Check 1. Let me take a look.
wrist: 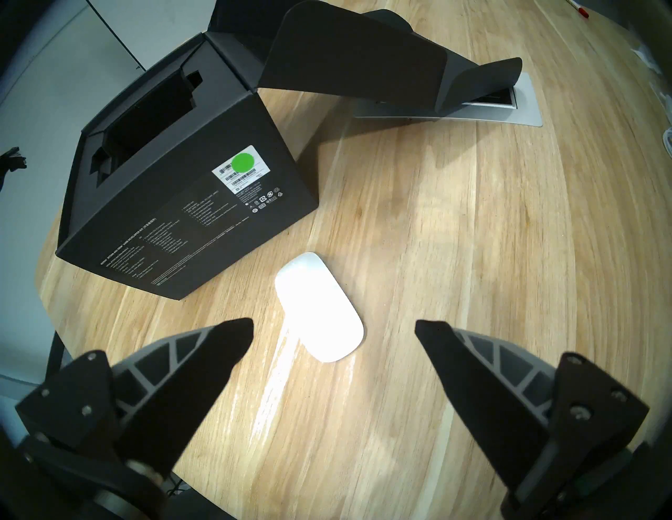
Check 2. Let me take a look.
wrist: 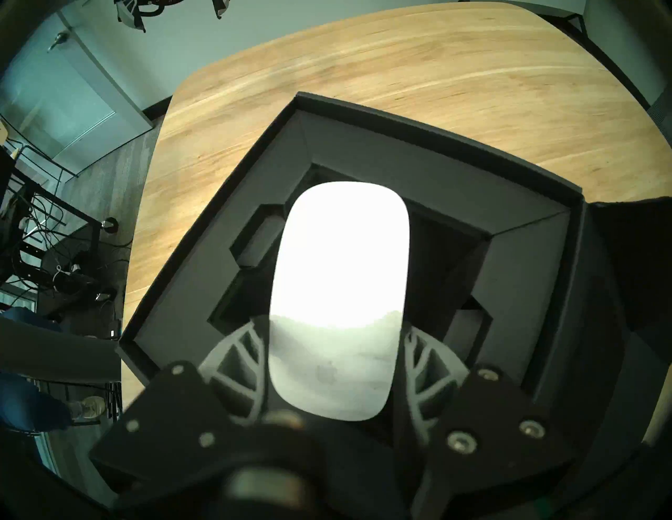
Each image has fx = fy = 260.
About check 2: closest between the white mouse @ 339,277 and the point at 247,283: the white mouse @ 339,277
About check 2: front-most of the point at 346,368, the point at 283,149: the point at 346,368
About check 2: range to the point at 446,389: 76 mm
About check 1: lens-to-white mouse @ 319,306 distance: 246 mm
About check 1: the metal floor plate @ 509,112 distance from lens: 283 mm
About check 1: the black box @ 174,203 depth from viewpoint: 198 mm
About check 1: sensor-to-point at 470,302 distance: 220 mm
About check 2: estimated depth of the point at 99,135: 1571 mm
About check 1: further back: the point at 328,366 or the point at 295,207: the point at 295,207
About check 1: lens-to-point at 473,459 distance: 172 mm
